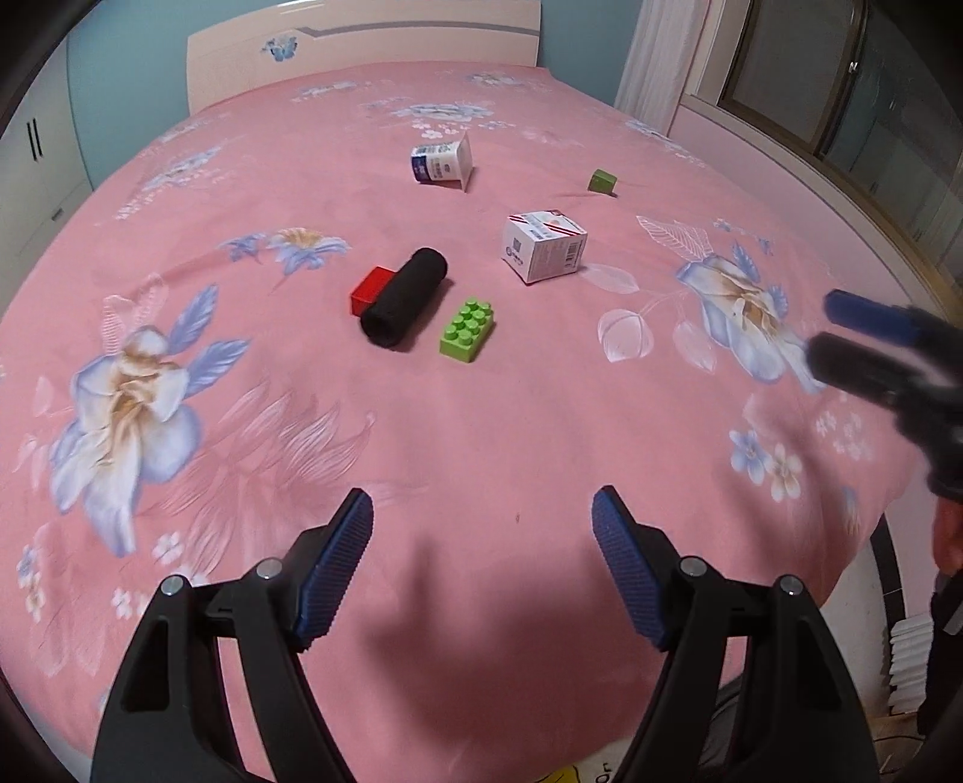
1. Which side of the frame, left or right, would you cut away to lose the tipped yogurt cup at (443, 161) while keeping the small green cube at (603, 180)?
left
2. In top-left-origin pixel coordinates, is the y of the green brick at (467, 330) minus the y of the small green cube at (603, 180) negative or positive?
positive
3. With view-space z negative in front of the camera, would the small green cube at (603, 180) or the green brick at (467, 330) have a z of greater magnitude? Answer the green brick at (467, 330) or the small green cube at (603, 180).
the small green cube
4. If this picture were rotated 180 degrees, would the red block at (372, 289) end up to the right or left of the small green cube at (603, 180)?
right
